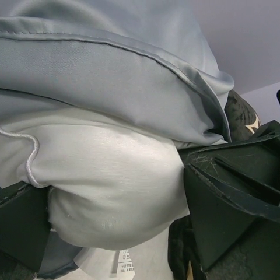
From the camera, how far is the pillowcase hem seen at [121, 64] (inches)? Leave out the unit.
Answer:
4.1
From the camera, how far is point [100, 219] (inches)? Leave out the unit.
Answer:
4.4
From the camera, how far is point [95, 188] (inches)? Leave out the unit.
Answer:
4.2
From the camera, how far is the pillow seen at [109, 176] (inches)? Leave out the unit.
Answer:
4.2
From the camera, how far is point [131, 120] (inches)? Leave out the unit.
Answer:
4.4
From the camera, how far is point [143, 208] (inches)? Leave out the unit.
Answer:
4.7
